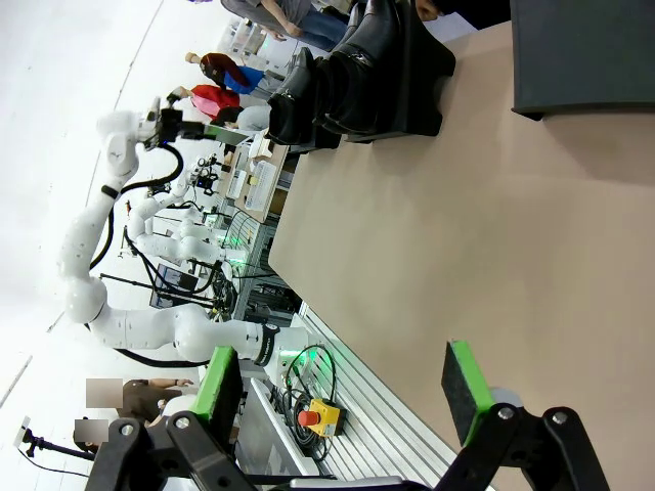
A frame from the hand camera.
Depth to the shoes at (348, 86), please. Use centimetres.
55.2

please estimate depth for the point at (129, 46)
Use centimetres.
256.1

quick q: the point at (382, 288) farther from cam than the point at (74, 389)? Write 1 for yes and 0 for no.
0

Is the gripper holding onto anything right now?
No, its jaws are open and there is nothing between them.

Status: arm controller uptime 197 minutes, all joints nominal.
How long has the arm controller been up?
197 minutes.

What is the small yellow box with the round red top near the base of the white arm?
It looks like an emergency stop button.

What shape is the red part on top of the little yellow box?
It is round, like a short cylinder.

